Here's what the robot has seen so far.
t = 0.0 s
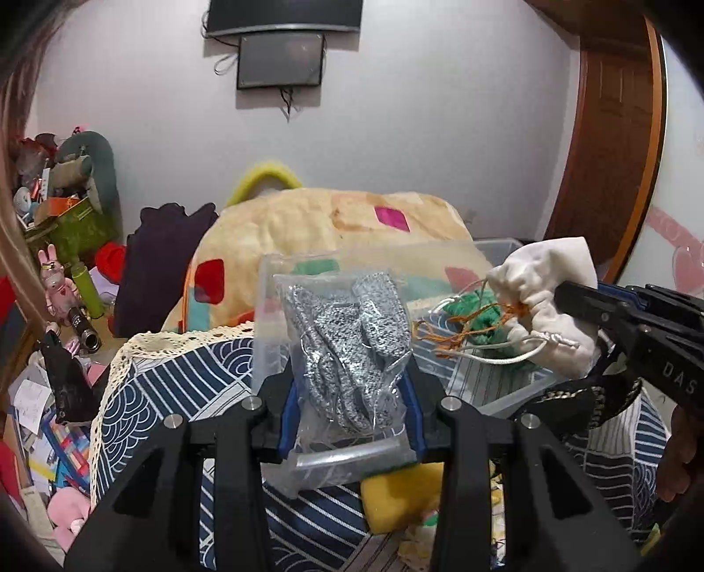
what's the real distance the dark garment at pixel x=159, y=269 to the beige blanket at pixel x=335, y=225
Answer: 40.6 centimetres.
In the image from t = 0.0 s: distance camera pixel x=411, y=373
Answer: 9.6 centimetres.
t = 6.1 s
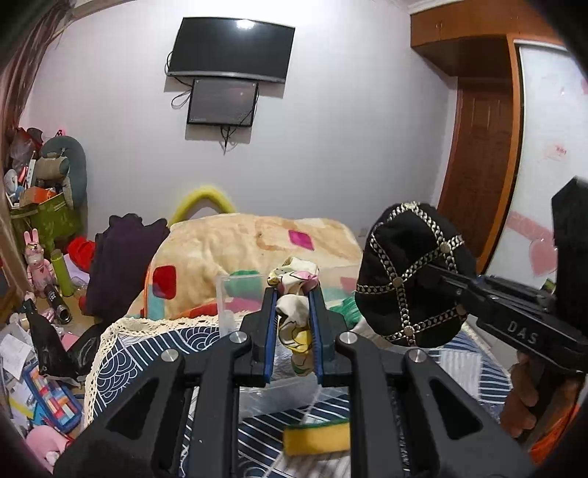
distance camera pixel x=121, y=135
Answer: 99.2 centimetres.
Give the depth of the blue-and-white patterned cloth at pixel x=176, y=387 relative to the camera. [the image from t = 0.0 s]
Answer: 17.7 centimetres.
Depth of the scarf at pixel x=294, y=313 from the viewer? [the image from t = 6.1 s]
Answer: 10.3 centimetres.
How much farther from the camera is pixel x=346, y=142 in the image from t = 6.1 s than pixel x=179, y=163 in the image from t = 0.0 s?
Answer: 42.5 centimetres.
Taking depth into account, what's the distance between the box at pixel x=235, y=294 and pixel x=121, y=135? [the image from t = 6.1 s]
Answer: 142.8 centimetres.
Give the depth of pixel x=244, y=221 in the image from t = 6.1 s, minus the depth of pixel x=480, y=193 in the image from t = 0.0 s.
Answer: -85.5 centimetres.
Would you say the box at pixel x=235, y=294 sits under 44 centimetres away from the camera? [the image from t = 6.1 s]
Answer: Yes.
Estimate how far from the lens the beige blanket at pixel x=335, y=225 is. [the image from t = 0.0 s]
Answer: 58.6 centimetres.
